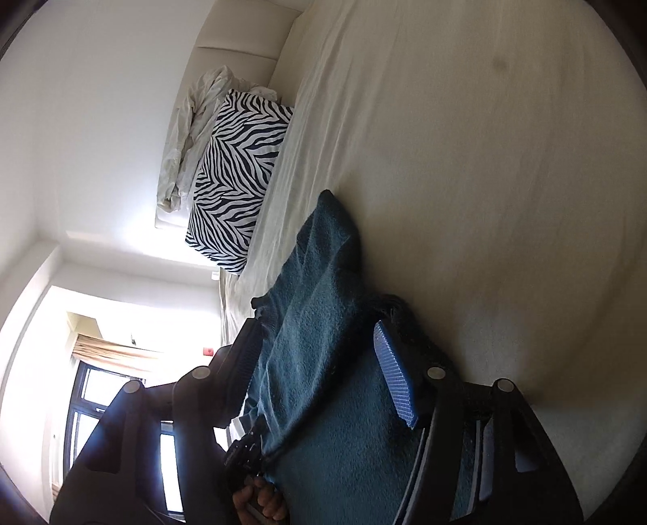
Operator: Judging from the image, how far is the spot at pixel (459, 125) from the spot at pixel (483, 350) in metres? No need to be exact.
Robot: 0.11 meters
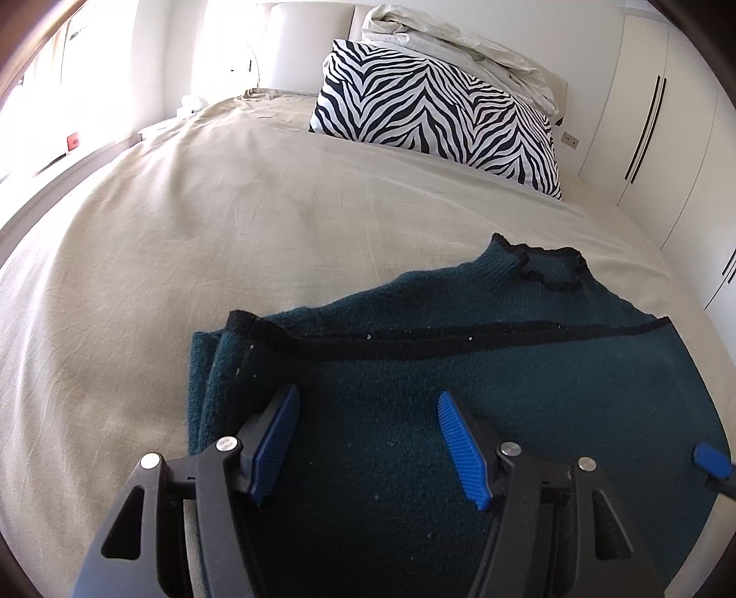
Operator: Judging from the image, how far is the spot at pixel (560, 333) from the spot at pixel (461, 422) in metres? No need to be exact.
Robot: 0.13 meters
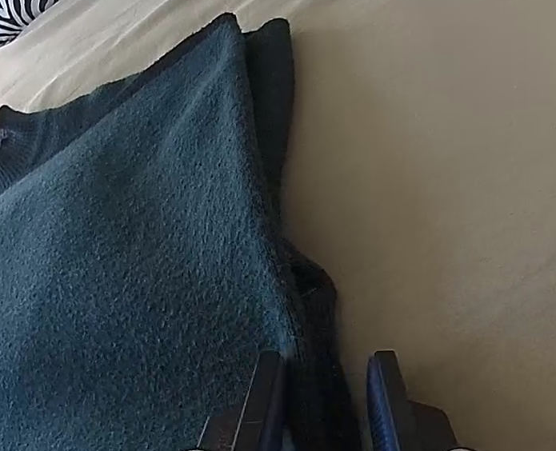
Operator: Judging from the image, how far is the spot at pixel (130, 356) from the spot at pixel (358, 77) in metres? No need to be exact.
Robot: 0.15 meters
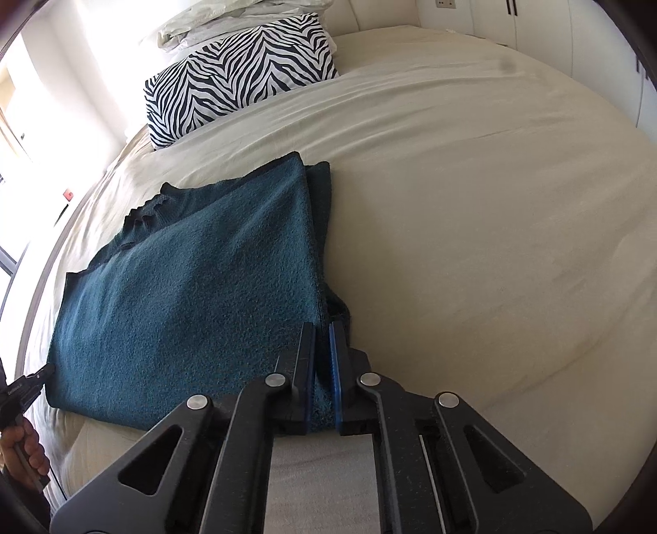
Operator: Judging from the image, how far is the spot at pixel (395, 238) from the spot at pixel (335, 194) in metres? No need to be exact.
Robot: 0.08 meters
